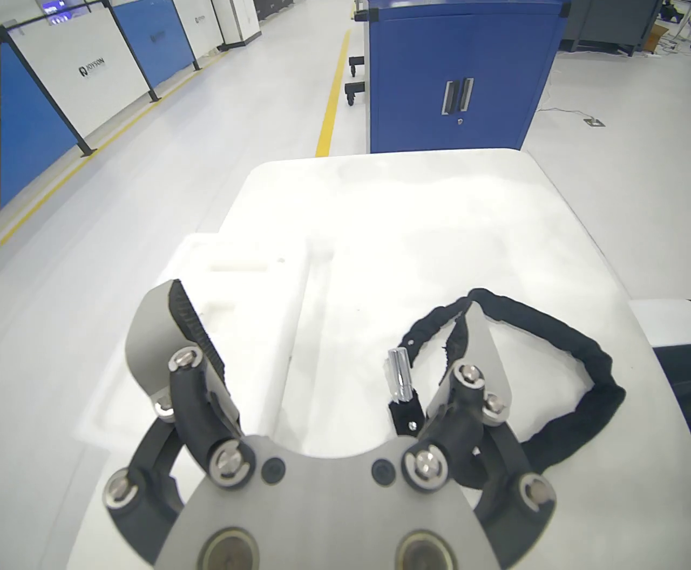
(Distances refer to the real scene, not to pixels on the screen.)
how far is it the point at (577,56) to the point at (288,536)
about 4.87 meters

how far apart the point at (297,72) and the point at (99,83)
about 2.22 meters

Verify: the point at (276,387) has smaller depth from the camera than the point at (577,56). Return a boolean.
true

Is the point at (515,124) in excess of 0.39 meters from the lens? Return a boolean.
true

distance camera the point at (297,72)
about 3.09 meters

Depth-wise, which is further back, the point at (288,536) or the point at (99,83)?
the point at (99,83)

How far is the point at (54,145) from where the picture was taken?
about 2.19 meters

